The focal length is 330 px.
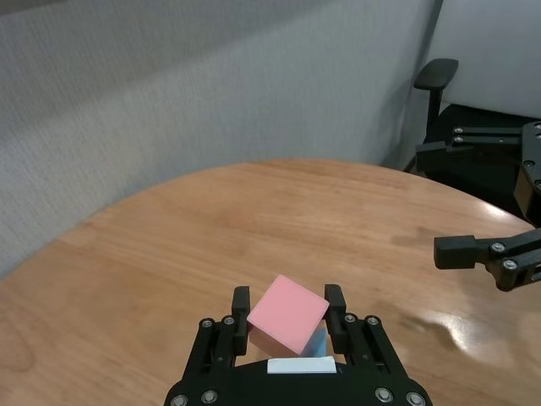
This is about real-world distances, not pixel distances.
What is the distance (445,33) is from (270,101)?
0.79 meters

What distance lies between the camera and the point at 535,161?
17.8 cm

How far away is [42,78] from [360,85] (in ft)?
2.42

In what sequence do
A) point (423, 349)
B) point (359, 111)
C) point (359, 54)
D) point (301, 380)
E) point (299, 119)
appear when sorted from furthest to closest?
point (359, 111)
point (359, 54)
point (299, 119)
point (423, 349)
point (301, 380)

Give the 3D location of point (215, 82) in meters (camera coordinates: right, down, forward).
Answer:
(-0.073, -0.179, 0.477)

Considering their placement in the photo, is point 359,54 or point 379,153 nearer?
point 359,54

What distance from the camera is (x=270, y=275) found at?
0.31 metres

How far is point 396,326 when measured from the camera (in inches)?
10.14

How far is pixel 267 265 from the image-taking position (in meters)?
0.32

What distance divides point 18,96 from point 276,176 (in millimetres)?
274

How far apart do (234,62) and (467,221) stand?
37.4 centimetres

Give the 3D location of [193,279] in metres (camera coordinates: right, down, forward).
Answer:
(-0.069, 0.069, 0.312)

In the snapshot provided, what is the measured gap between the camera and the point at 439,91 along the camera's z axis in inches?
40.52

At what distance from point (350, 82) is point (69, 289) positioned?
0.74 metres

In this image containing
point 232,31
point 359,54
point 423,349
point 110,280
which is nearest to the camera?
point 423,349

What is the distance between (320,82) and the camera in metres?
0.70

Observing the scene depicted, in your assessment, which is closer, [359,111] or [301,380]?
[301,380]

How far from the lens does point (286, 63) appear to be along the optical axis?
58.6 cm

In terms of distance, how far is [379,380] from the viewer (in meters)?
0.11

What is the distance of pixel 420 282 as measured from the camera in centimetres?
28.3

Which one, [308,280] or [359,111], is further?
[359,111]

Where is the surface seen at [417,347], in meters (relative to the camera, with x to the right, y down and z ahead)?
(0.112, 0.104, 0.244)

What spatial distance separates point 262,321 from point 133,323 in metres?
0.18
